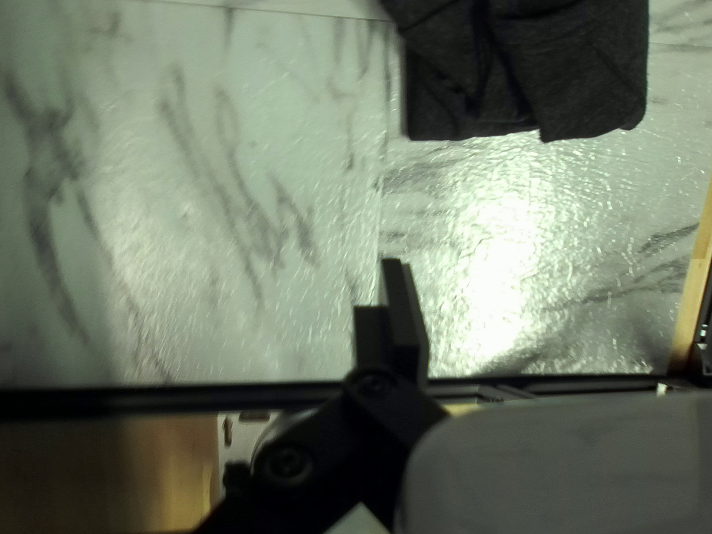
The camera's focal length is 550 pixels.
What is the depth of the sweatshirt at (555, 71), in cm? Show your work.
Physical span ≈ 17.9 cm
Edge pixels: (405, 71), (646, 71)
Apparent span = 646 - 405 = 241 px
Depth = focal length · physical span / apparent span = 550 · 17.9 / 241 = 40.9 cm
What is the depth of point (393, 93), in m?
0.448
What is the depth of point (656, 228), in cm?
51.6
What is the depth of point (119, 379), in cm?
48.3
